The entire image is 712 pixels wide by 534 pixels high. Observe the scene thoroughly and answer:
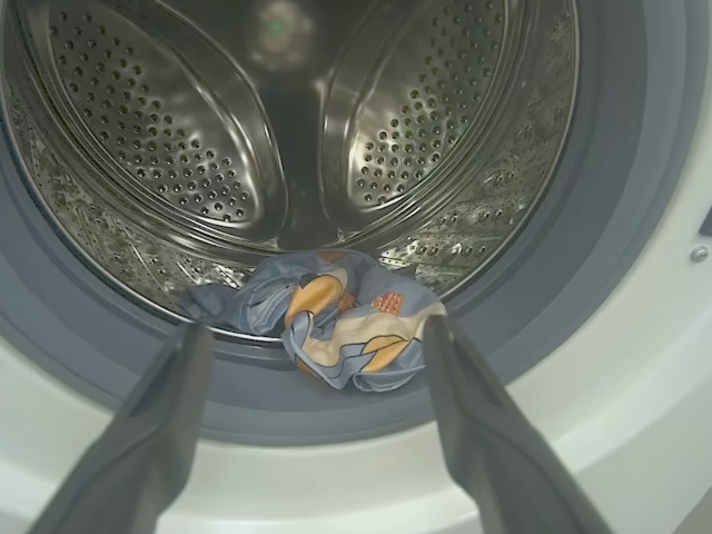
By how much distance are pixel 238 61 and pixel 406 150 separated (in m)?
0.20

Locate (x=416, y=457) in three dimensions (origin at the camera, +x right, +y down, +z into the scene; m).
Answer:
(0.035, 0.111, 0.327)

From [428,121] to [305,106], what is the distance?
137 mm

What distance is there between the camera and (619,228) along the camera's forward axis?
10.06 inches

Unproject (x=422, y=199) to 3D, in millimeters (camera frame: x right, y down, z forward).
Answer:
(74, -77, 616)

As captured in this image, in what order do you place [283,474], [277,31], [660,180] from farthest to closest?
1. [277,31]
2. [283,474]
3. [660,180]

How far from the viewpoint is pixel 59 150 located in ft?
1.64

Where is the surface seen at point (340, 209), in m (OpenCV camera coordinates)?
(-0.018, -0.065, 0.615)

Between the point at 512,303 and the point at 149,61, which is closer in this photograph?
the point at 512,303

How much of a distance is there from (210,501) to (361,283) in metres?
0.15

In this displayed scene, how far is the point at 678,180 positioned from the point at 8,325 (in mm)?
304

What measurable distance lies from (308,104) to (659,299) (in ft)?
1.21

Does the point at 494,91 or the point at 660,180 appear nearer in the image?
the point at 660,180

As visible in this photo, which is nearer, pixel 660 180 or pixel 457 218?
pixel 660 180

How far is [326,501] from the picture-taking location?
332mm

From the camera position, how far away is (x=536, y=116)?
0.52 m

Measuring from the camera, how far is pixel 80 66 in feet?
1.62

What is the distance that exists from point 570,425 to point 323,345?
0.495 ft

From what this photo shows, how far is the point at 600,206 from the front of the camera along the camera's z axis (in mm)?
261

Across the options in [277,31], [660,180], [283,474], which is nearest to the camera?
[660,180]

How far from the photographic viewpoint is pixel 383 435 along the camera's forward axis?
1.024 feet

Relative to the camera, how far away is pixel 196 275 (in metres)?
0.55

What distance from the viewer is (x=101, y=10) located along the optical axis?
0.47 metres
